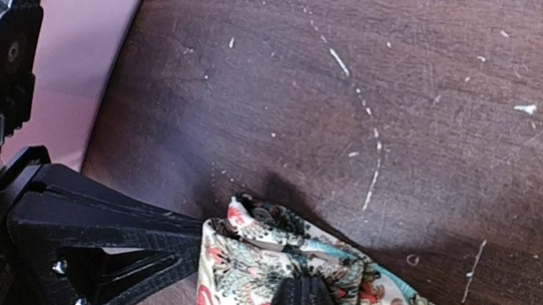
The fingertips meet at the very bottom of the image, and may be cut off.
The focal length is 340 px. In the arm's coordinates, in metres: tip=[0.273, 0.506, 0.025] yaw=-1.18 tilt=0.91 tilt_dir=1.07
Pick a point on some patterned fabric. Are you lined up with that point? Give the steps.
Patterned fabric: pixel (264, 244)
Spot straight below the gripper: (322, 285)
Error right in the picture: about -0.011 m
Error up in the picture: about 0.014 m
Picture right, in the arm's axes = (cos(yaw), sin(yaw)) = (cos(-1.18), sin(-1.18)) = (0.381, -0.925)
Picture up, in the arm's axes = (-sin(yaw), cos(yaw)) = (0.925, 0.381)
Move = error right * picture right + error up * picture up = -0.011 * (0.381, -0.925) + 0.014 * (0.925, 0.381) = (0.009, 0.016) m
Target = tip + move = (0.273, 0.506) + (0.009, 0.016) = (0.282, 0.522) m
Distance to move = sqrt(0.009^2 + 0.016^2) = 0.018 m
Lined up (within 0.02 m)? 0.018 < 0.02, so yes
